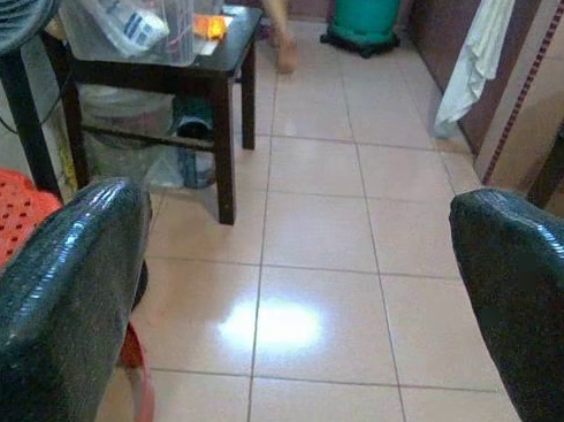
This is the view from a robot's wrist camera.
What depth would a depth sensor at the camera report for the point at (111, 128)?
About 100 centimetres
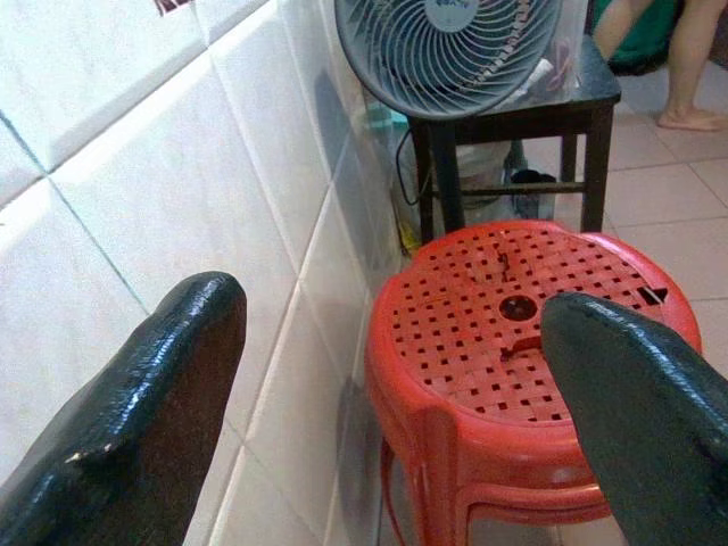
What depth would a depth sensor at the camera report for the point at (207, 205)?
About 32 centimetres
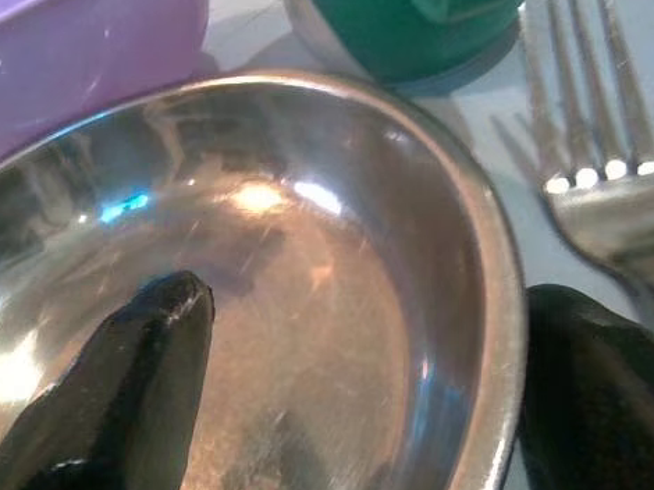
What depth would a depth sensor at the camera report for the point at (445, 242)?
About 11 centimetres
